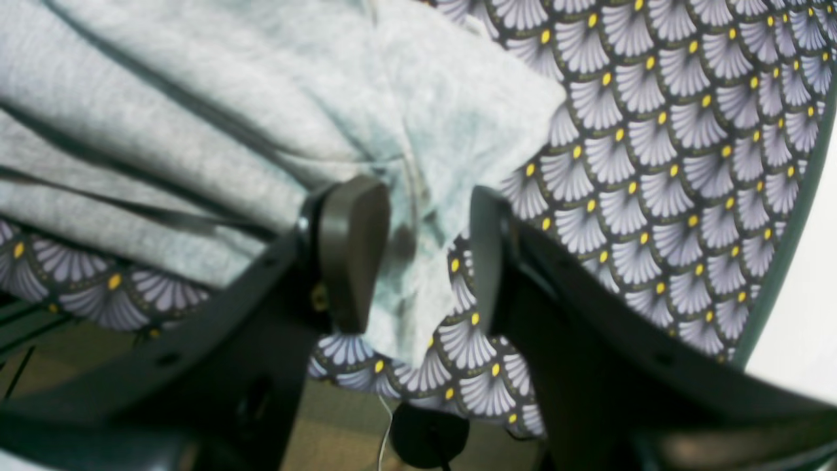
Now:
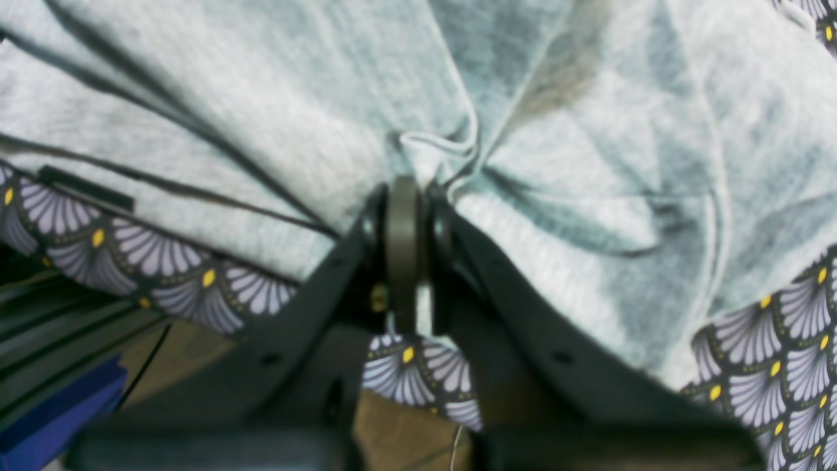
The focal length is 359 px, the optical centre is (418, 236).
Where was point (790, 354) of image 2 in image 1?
hidden
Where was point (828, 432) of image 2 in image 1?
hidden
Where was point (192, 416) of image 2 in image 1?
on the gripper
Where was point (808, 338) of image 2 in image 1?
hidden
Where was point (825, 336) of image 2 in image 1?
hidden
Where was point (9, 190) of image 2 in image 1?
out of view
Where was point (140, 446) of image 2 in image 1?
on the gripper
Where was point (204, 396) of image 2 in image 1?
on the gripper
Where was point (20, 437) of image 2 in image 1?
out of view
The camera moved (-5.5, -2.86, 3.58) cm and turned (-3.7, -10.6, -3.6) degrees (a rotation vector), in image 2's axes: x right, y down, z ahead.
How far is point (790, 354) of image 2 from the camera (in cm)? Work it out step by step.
In image 1: hidden, so can't triangulate
Depth by eye ≈ 13.9 cm
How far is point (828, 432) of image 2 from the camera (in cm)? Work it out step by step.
In image 1: hidden, so can't triangulate
Depth by eye ≈ 14.4 cm
